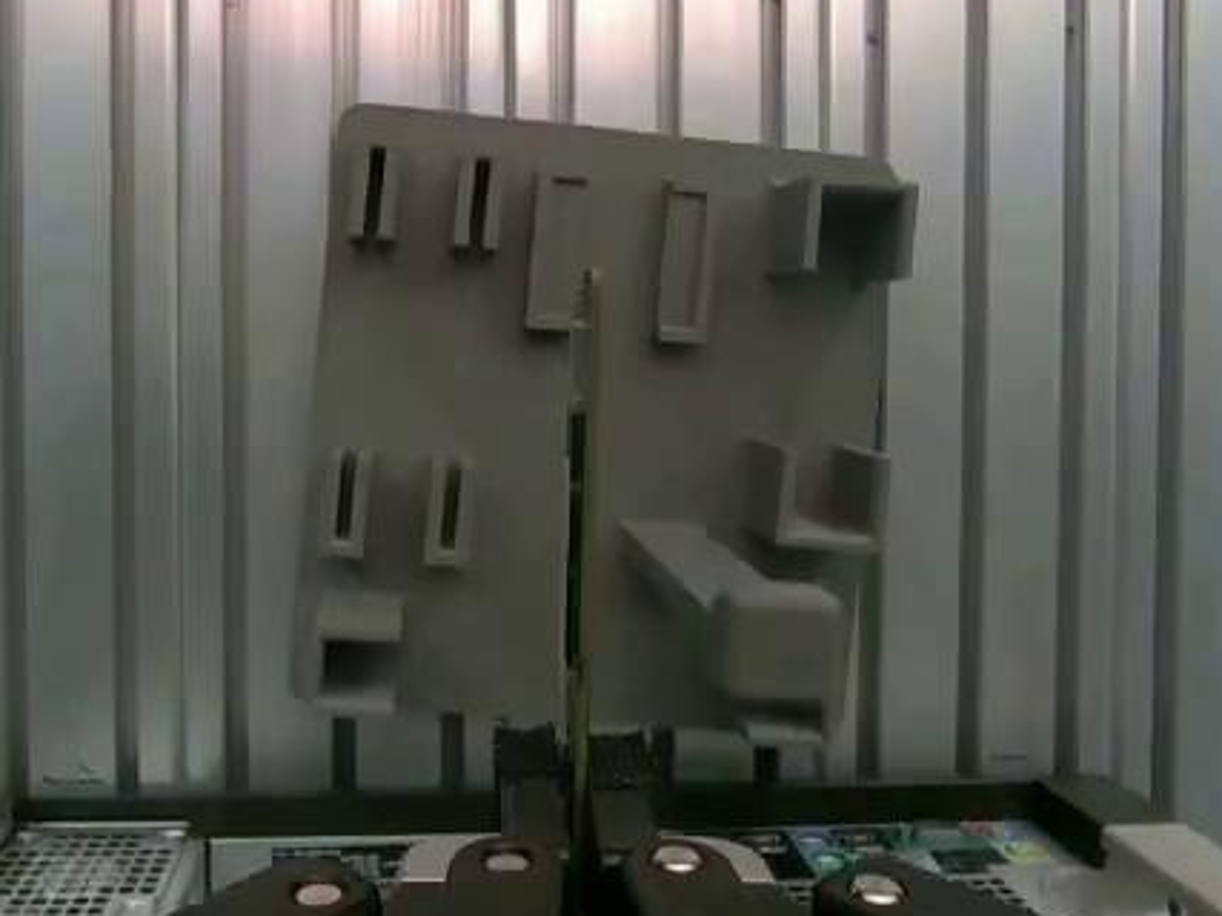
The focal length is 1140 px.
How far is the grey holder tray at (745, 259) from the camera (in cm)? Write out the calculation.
Real span ≈ 20.0 cm
Edges: (315, 406), (885, 458)
Span in pixels = √((885 − 315)² + (458 − 406)²) = 572 px
Depth = focal length × real span ÷ span in pixels = 1140 × 20.0 ÷ 572 = 39.9 cm
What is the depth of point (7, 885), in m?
0.360
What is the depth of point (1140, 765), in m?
0.437
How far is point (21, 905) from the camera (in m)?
0.348
